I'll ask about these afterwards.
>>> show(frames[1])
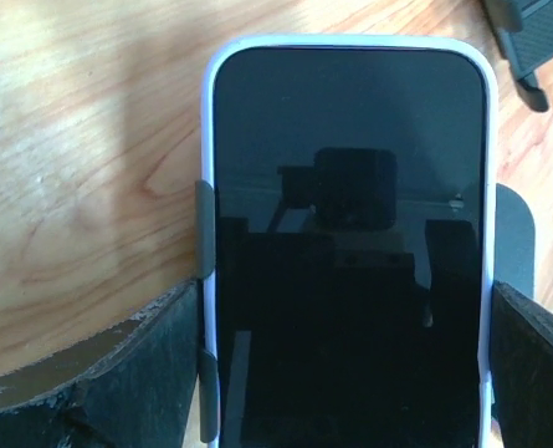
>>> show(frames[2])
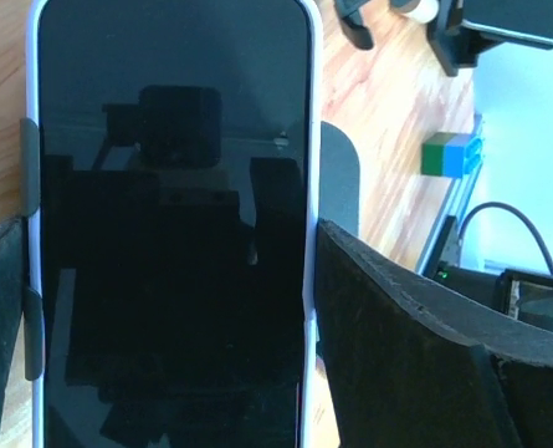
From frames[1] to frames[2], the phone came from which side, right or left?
right

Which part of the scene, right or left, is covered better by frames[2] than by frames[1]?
right

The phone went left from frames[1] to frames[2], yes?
yes

